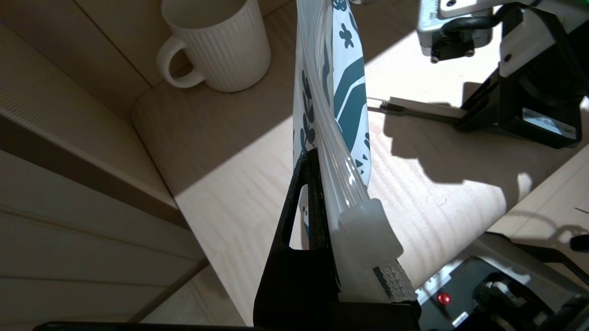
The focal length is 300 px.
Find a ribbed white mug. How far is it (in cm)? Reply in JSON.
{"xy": [221, 46], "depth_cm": 28.9}
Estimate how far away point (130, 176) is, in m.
0.264
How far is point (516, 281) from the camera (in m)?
0.689
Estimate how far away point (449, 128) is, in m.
0.303
